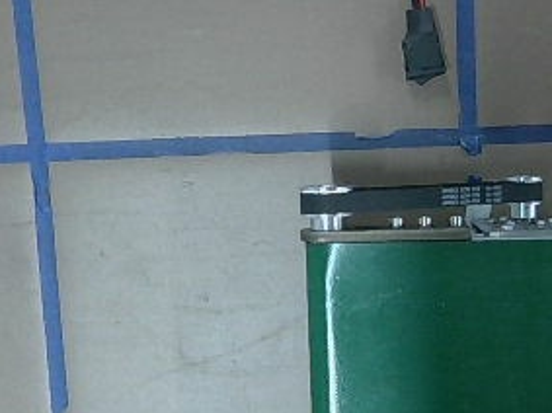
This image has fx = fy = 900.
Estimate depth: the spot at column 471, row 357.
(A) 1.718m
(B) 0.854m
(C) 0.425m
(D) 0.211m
(C)
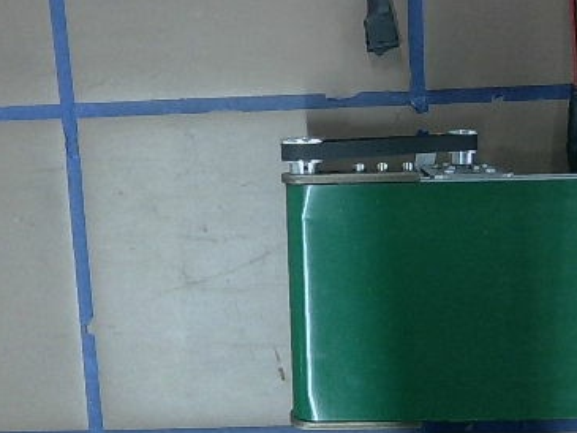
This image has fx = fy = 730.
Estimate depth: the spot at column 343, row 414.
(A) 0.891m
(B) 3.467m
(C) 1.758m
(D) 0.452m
(D)
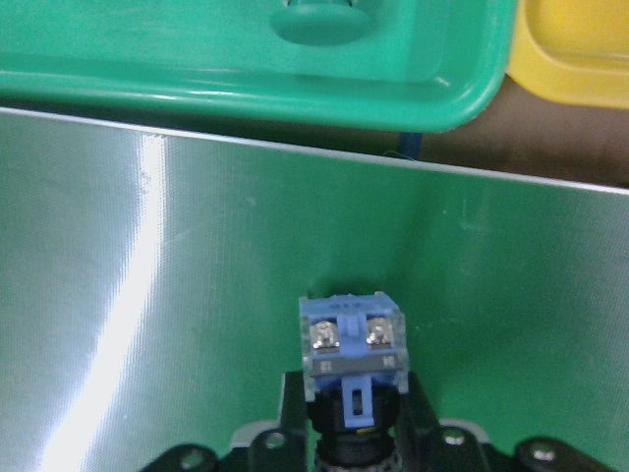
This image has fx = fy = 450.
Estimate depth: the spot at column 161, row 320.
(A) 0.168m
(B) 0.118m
(A)
